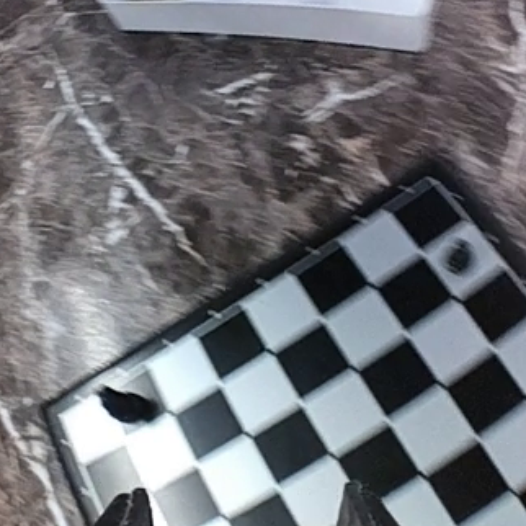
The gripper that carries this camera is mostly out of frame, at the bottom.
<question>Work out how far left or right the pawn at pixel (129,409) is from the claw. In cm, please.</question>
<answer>6.2 cm to the left</answer>
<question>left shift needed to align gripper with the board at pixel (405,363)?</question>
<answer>No</answer>
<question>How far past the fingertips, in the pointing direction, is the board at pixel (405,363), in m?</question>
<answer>Roughly 0.150 m</answer>
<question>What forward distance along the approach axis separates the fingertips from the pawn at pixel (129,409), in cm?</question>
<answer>Roughly 15.6 cm</answer>
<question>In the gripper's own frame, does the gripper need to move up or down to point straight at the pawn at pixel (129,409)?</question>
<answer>Down</answer>
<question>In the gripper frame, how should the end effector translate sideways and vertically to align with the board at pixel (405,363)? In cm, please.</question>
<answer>7.9 cm to the right, 8.4 cm down</answer>
